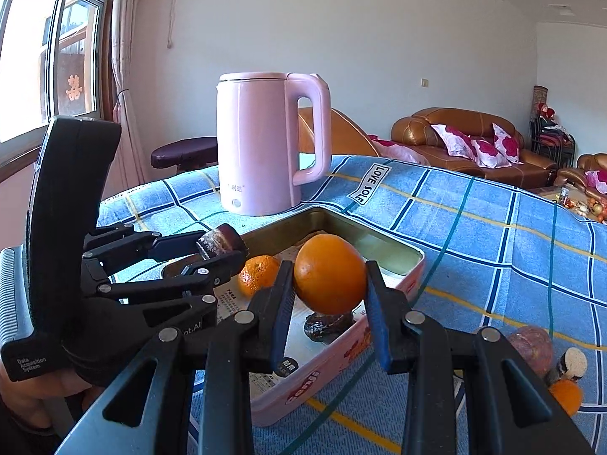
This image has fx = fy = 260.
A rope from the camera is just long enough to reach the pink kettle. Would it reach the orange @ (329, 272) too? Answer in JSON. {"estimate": "yes"}
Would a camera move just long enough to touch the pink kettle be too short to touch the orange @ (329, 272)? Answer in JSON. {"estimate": "no"}
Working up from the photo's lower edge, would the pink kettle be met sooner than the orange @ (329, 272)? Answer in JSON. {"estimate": "no"}
